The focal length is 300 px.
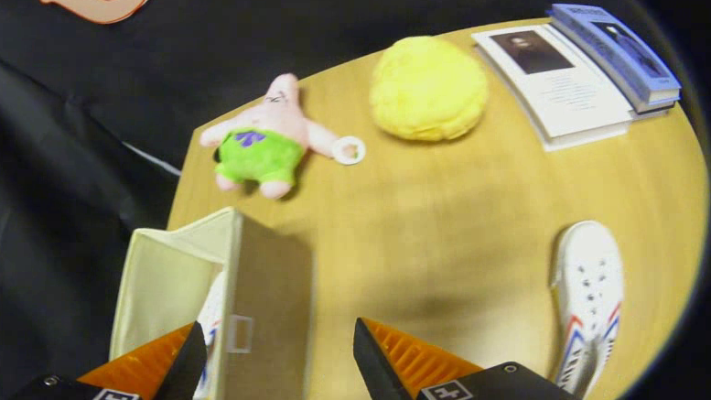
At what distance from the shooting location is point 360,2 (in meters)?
0.56

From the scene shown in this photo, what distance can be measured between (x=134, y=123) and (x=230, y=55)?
0.51 m

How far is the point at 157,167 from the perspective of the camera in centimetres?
100.8

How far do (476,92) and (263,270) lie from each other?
1.243ft

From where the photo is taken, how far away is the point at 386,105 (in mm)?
415

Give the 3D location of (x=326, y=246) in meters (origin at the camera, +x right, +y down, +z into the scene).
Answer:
(-0.043, 0.082, 0.453)

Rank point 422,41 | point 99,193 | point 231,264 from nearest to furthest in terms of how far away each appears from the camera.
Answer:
point 231,264 → point 422,41 → point 99,193

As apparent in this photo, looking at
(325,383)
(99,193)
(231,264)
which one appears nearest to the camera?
(231,264)

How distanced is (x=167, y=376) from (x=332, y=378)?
0.33 metres

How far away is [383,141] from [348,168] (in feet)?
0.27

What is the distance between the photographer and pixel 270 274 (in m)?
0.33

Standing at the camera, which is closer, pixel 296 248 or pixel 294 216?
pixel 296 248

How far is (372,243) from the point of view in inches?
16.87

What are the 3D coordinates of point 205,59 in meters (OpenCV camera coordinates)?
(-0.393, -0.467, 0.683)

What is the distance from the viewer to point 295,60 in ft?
2.38

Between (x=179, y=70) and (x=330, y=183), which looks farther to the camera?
(x=179, y=70)

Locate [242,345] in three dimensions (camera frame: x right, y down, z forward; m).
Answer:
(-0.103, 0.170, 0.253)

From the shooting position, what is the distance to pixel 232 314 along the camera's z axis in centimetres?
25.5

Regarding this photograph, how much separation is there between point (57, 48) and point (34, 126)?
1.047 ft

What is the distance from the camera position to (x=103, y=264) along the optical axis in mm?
708

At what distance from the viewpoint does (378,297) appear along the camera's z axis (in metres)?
0.39

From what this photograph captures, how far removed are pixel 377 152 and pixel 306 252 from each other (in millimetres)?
218

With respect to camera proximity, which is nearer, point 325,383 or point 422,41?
point 325,383
